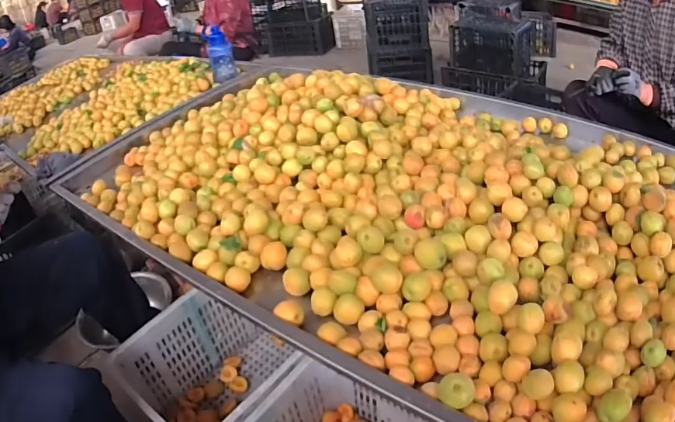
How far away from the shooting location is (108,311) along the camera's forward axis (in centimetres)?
105.7

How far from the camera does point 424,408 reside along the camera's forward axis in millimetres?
585

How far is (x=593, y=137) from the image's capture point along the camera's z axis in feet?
4.114

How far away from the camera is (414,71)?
2.607 metres

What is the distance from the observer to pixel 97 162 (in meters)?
1.402

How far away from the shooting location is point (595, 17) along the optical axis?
11.564 feet
